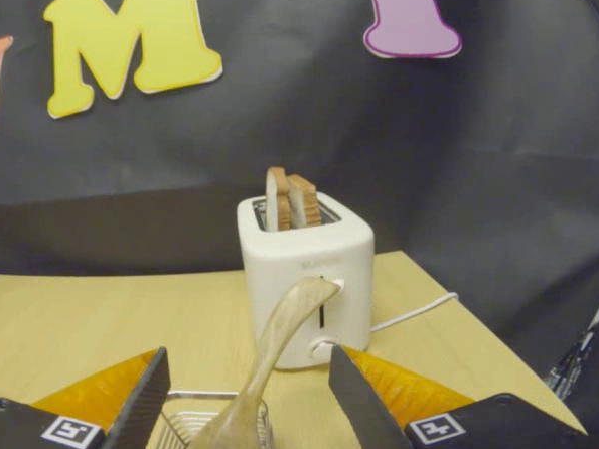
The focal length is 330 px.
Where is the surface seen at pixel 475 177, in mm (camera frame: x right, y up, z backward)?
(304, 90, -508)

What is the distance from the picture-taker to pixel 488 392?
241 mm

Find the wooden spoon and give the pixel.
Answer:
(253, 404)

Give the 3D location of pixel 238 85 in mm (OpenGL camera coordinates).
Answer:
(-85, 241, -457)

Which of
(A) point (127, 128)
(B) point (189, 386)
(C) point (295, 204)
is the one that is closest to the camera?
(B) point (189, 386)

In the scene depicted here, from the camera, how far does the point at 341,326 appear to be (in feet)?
0.998

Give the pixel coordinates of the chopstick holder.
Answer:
(171, 444)

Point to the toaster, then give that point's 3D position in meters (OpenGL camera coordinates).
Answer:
[275, 267], at (-0.020, -0.041, -0.283)

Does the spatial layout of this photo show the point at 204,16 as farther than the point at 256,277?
Yes

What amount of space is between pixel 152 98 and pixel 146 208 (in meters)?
0.211

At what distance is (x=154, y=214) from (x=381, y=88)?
0.434 metres

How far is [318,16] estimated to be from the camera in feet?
1.378

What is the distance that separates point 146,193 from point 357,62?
16.27 inches

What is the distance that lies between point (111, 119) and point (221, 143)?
0.667 feet

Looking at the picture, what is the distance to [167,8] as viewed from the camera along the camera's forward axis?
16.17 inches

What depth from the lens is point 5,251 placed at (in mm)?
540

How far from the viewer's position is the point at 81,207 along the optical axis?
0.508 meters

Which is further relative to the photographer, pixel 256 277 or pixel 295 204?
pixel 295 204

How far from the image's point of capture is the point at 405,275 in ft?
1.593

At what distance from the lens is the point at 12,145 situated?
0.462 m
